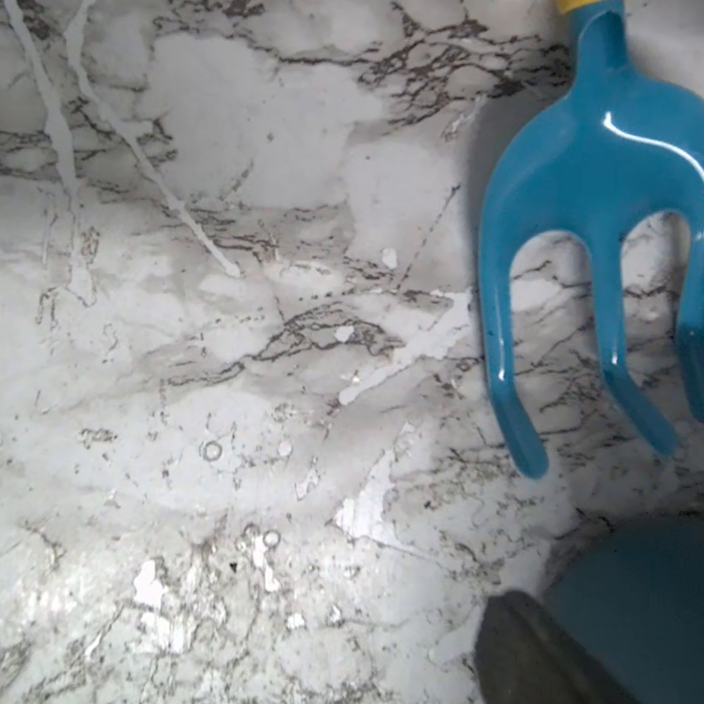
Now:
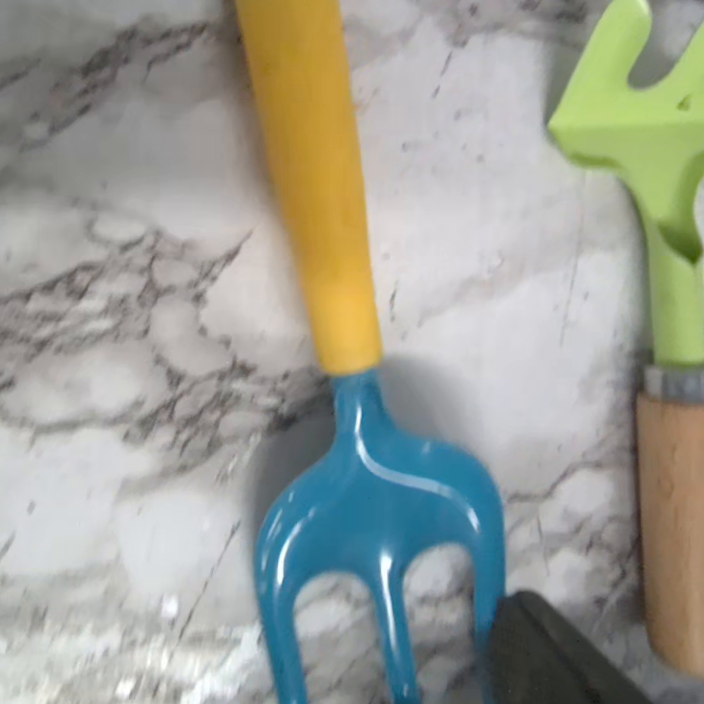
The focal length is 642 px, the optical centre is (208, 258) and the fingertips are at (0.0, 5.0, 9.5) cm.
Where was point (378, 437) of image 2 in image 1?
[614, 87]
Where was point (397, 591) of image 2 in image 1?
[616, 258]
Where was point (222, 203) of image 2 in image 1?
out of view
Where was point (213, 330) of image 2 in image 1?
out of view
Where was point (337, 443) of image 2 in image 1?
[572, 89]
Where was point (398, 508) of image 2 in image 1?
[625, 167]
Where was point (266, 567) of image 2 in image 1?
[485, 220]
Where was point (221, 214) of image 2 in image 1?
out of view
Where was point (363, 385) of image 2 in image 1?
[610, 17]
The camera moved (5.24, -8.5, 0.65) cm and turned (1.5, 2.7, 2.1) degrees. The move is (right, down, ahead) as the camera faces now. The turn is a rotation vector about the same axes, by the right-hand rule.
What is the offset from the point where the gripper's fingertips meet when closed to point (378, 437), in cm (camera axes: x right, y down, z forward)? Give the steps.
In image 1: (614, 87)
Lens distortion: small
Without the rotation = (614, 87) rotated by (-1.5, -2.7, -2.1) degrees = (564, 96)
Parallax in y = 96 - 437 = -341 px
Pixels from centre = 96 - 258 = -162 px
Depth = (focal length · move down - pixels from centre · move ahead) / parallax = (642 · (-8.5) - (-162) · 0.65) / (-341) = (-5457 - (-105.3)) / (-341) = -5351.7 / (-341) = 15.7 cm
Right of the camera ≈ 4.1 cm
Down from the camera ≈ 4.1 cm
From the fingertips = (right, down, depth) - fingertips = (4.1, 4.1, 15.7) - (0.0, 5.0, 9.5) = (4.1, -0.9, 6.2) cm
Between the fingers? no
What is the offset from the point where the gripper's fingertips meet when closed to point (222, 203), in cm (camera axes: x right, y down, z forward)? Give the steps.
In image 1: out of view, so can't triangulate
Depth ≈ 16.8 cm
Right of the camera = (x - centre x) · depth / focal length = (222 - 208) · 16.8 / 642 = 0.4 cm
Down from the camera = (y - centre y) · depth / focal length = (203 - 258) · 16.8 / 642 = -1.4 cm
From the fingertips = (right, down, depth) - fingertips = (0.4, -1.4, 16.8) - (0.0, 5.0, 9.5) = (0.4, -6.4, 7.3) cm
Between the fingers? no
